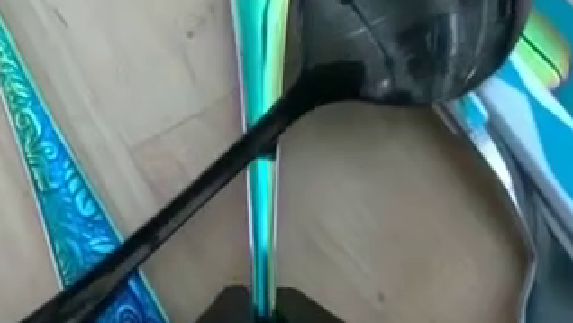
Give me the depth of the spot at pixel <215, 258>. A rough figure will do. Approximately 89 millimeters
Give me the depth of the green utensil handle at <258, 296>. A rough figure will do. Approximately 91 millimeters
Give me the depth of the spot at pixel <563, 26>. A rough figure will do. Approximately 104 millimeters
